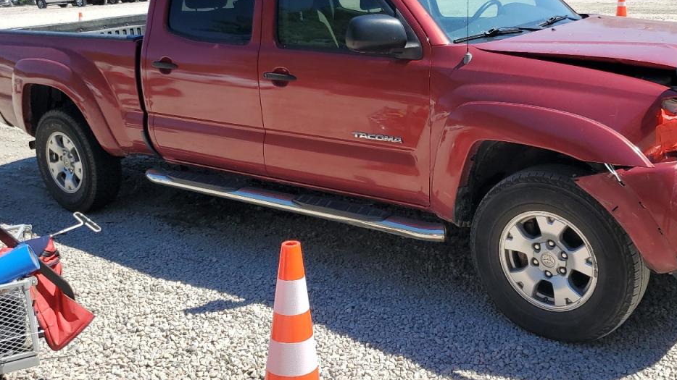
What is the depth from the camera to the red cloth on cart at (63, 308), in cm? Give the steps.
Edge pixels: (35, 276), (91, 321)
True span across the line of sight ≈ 33.1 cm
Span in pixels = √((91 - 35)² + (321 - 276)²) = 72 px
Focal length ≈ 700 px
Distance from the camera = focal length · true span / span in pixels = 700 · 33.1 / 72 = 321.8 cm
